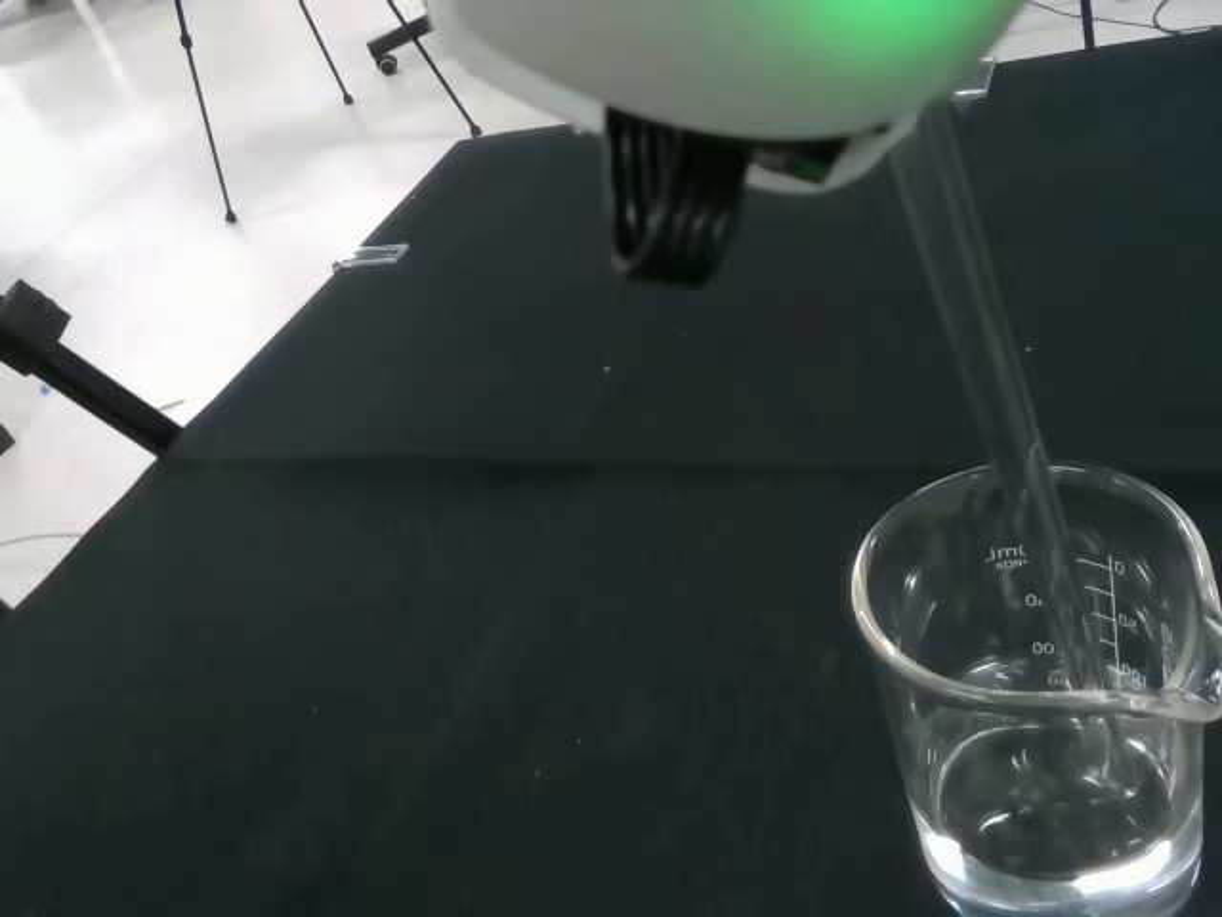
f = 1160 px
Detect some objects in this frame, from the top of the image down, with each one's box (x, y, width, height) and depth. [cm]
- black tripod: [0, 281, 181, 176], 56.9 cm
- clear glass beaker: [852, 466, 370, 451], 27.9 cm

